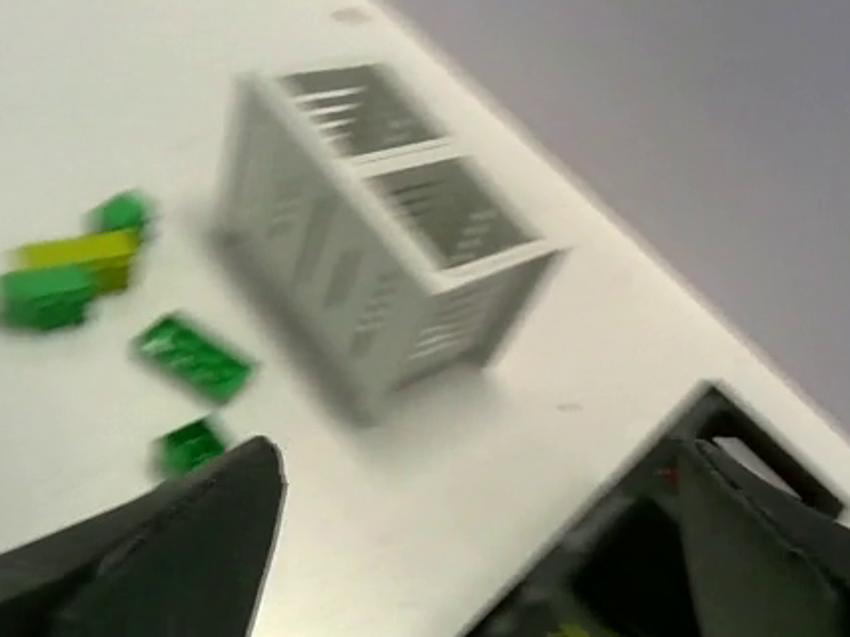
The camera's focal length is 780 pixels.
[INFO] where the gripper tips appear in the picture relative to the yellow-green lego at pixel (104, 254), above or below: below
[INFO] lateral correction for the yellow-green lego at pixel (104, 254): left
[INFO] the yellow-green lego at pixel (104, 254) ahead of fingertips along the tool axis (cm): 25.8
